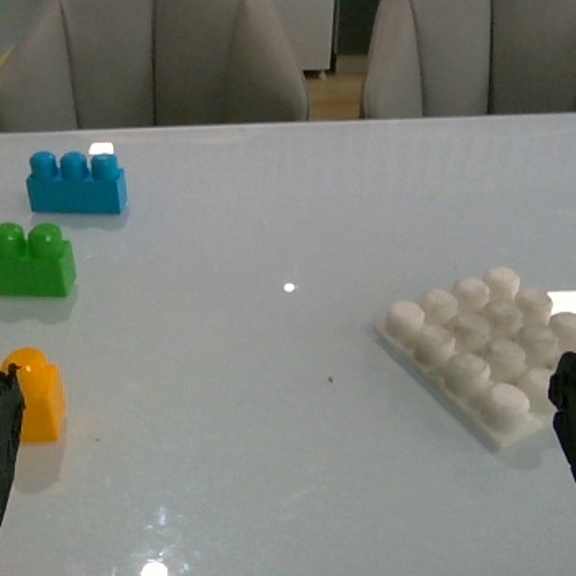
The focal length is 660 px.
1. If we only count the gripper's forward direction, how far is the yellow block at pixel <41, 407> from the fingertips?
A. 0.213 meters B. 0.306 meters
A
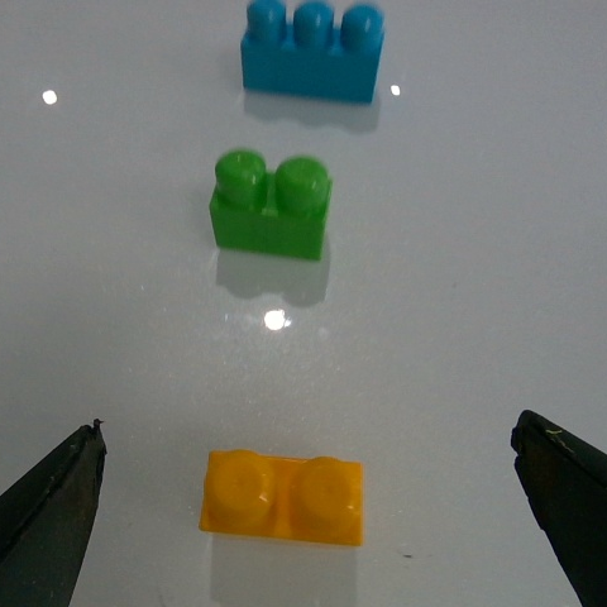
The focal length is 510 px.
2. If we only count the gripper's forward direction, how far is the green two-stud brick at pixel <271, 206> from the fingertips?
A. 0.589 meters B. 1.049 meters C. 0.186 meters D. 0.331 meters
C
